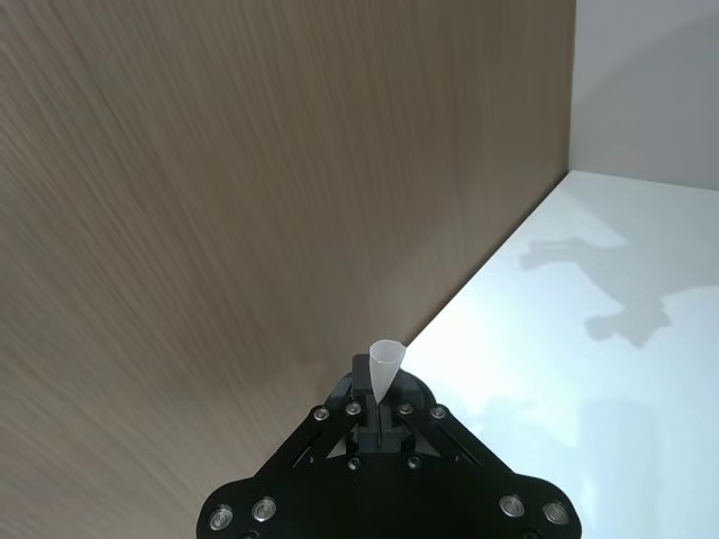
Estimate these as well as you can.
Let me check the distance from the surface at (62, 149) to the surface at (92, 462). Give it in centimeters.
19.3 centimetres
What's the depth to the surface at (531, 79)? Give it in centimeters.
53.4 centimetres
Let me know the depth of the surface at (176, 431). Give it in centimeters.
31.8 centimetres
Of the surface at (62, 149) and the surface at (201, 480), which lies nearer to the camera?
the surface at (62, 149)
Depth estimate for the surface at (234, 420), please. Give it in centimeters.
35.5 centimetres
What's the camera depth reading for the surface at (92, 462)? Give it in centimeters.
27.8 centimetres
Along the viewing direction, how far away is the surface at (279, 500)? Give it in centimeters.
12.2 centimetres
